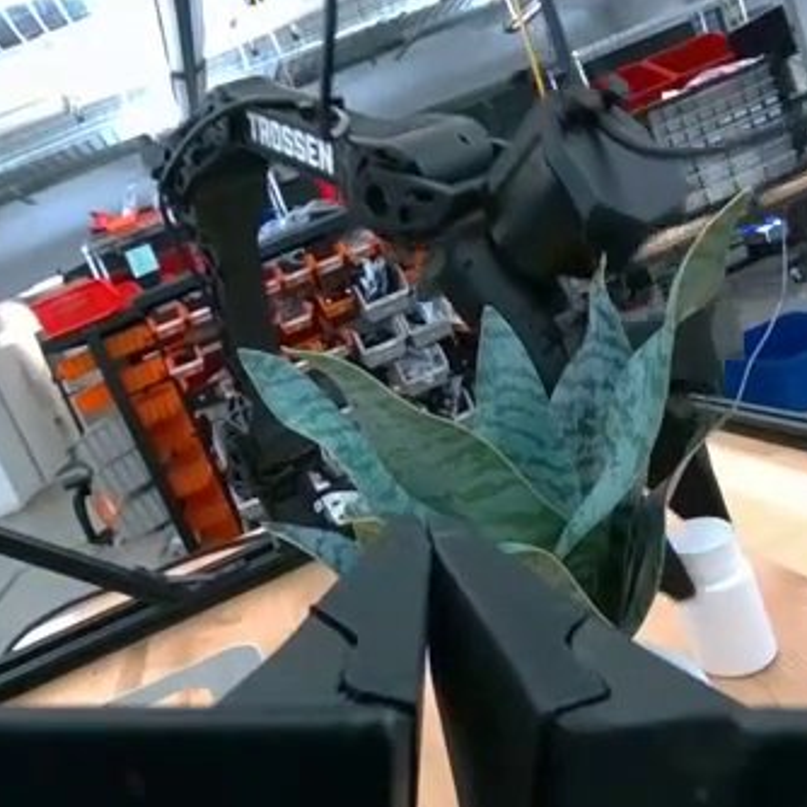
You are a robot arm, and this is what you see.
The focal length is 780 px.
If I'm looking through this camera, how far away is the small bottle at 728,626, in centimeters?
The distance from the camera to the small bottle at 728,626 is 38.6 cm.
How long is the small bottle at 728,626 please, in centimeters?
End to end, the small bottle at 728,626 spans about 8.1 cm.
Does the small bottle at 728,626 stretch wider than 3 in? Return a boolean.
false
